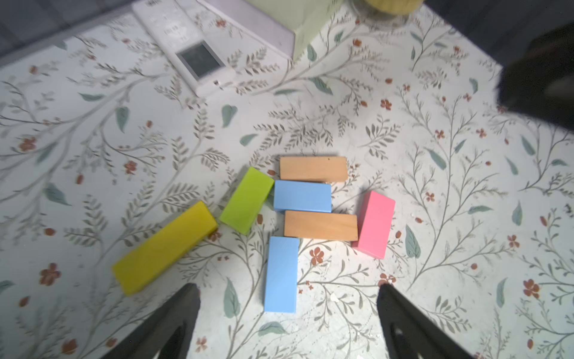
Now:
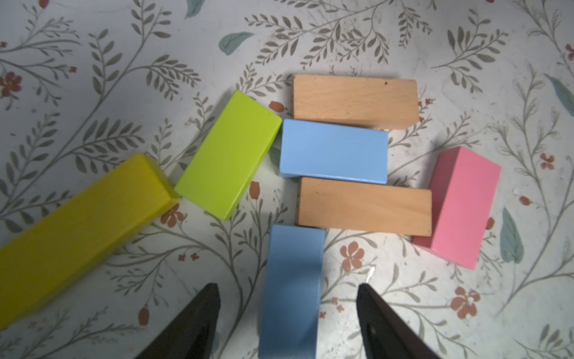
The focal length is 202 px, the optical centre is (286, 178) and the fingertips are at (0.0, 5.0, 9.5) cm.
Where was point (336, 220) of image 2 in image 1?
[305, 233]
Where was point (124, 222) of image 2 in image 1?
[193, 237]
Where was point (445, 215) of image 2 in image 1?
[365, 228]
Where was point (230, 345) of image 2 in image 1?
[246, 310]
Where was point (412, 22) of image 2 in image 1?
[345, 123]
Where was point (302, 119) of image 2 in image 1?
[285, 179]
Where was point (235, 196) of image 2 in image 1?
[250, 222]
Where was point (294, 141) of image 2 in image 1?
[281, 191]
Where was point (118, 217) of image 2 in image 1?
[189, 235]
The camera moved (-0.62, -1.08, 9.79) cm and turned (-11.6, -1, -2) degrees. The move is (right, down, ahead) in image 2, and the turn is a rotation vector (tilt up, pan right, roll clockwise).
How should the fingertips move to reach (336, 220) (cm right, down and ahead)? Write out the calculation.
Same point in image 1: (305, 233)
Lens distortion: small
With the camera's turn undone = (305, 233) rotated by (11.6, 1, 2) degrees = (307, 192)
Disparity in x = 307 - 336 = -29 px
Pixels from centre = 307 - 286 = 21 px
Depth = (focal length · move right - pixels from centre · move ahead) / disparity = (202 · (-0.62) - 21 · 9.79) / (-29) = (-125.24 - 205.59) / (-29) = -330.83 / (-29) = 11.4 cm
Right of the camera ≈ 2.8 cm
Down from the camera ≈ 2.2 cm
From the fingertips = (right, down, depth) - fingertips = (2.8, 2.2, 11.4) - (0.0, 5.0, 9.5) = (2.8, -2.8, 1.9) cm
Between the fingers? no
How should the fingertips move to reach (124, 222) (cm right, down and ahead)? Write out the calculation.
Same point in image 1: (193, 237)
Lens distortion: small
With the camera's turn undone = (193, 237) rotated by (11.6, 1, 2) degrees = (199, 191)
Disparity in x = 199 - 124 = 75 px
Pixels from centre = 199 - 286 = -87 px
Depth = (focal length · move right - pixels from centre · move ahead) / disparity = (202 · (-0.62) - (-87) · 9.79) / 75 = (-125.24 - (-851.73)) / 75 = 726.49 / 75 = 9.7 cm
Right of the camera = (x - centre x) · depth / focal length = (124 - 286) · 9.7 / 202 = -7.8 cm
Down from the camera = (y - centre y) · depth / focal length = (222 - 178) · 9.7 / 202 = 2.1 cm
From the fingertips = (right, down, depth) - fingertips = (-7.8, 2.1, 9.7) - (0.0, 5.0, 9.5) = (-7.8, -2.9, 0.2) cm
Between the fingers? no
